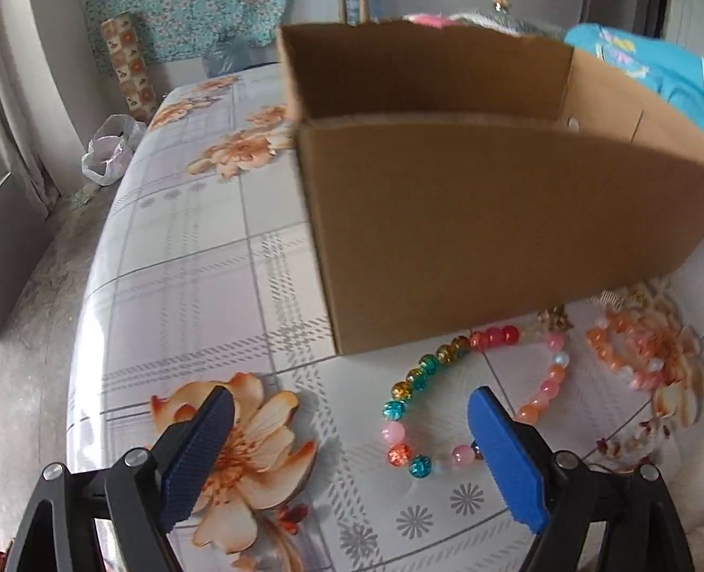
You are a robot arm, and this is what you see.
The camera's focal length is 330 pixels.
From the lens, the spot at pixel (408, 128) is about 6.7 cm away.
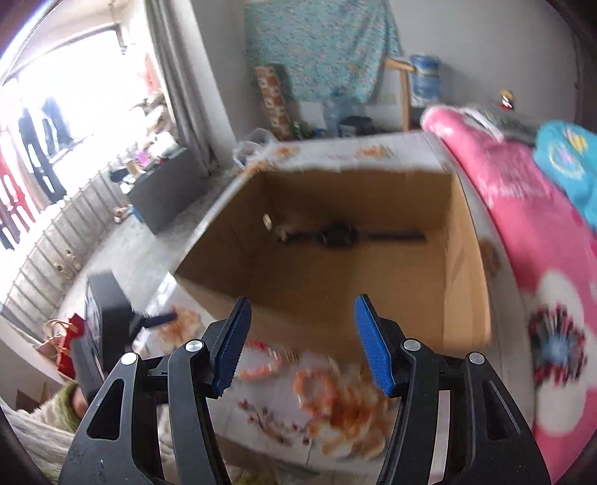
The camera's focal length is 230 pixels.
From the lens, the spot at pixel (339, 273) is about 33.8 cm away.
